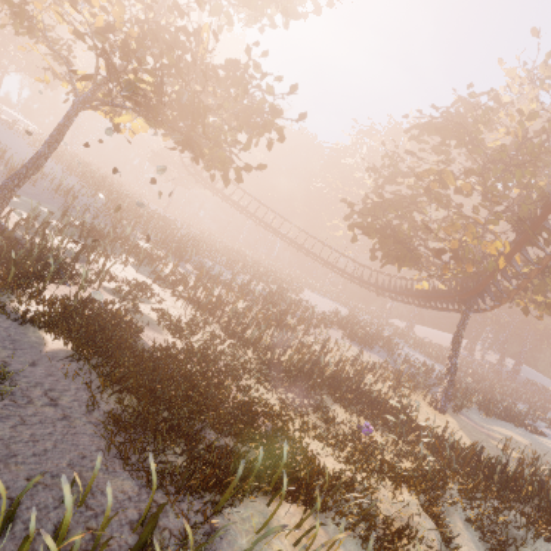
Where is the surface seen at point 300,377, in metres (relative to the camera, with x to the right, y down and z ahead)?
(1.06, 4.17, 19.23)

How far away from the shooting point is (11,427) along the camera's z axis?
24.7 feet

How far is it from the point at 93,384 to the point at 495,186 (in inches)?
821

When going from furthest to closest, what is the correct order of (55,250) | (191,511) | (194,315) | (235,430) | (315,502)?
(194,315) → (55,250) → (235,430) → (315,502) → (191,511)

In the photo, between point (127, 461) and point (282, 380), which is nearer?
point (127, 461)

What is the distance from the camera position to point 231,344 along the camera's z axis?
1932 centimetres

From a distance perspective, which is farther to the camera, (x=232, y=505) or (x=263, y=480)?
(x=263, y=480)

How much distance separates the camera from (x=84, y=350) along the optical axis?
11740 mm

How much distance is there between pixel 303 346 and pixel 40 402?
1557 cm

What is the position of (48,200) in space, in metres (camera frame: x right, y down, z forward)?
(-11.83, -3.91, 25.09)

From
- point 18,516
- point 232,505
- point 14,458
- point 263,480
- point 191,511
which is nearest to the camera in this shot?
point 18,516

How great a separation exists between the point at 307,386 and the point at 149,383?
9117mm

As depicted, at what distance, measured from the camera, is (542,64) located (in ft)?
90.1

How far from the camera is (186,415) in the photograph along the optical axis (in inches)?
435

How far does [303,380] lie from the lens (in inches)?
756

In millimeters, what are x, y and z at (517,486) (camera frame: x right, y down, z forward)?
(8686, 7565, 16628)

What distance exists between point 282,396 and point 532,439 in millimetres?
24124

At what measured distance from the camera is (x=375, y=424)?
62.7ft

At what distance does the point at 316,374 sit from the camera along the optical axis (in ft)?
68.2

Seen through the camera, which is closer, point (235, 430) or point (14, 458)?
point (14, 458)

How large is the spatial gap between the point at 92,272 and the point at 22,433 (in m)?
12.0

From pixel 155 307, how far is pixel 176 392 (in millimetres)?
7690

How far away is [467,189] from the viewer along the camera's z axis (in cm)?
2330
